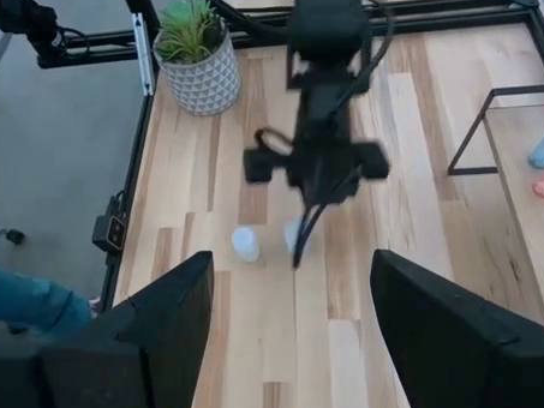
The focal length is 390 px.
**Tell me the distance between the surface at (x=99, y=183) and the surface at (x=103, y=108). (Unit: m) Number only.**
0.45

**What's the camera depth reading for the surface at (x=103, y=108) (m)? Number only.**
1.93

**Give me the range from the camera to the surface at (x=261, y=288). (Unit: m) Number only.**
0.57

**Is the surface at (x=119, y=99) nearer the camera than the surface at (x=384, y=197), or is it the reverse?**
surface at (x=384, y=197)

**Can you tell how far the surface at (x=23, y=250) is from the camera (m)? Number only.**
1.60

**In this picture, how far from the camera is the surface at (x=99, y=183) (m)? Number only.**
1.71

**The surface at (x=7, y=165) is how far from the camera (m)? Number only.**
1.82

